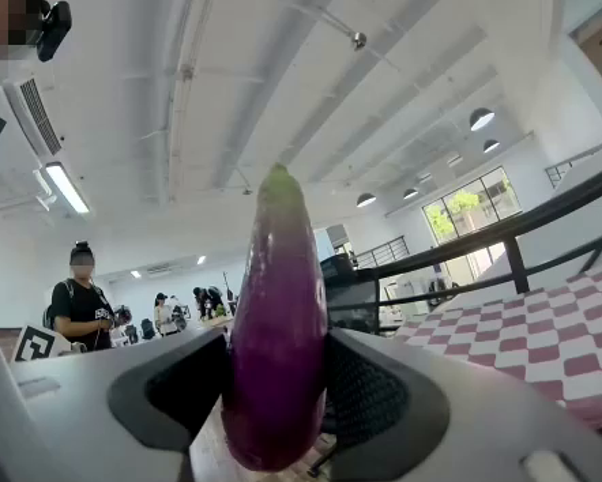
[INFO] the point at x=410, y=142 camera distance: 15.5 feet
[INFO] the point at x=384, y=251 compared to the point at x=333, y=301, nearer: the point at x=333, y=301
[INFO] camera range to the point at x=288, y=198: 0.4 feet
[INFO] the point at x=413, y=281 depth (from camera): 21.6 feet
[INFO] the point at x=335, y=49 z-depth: 7.8 feet
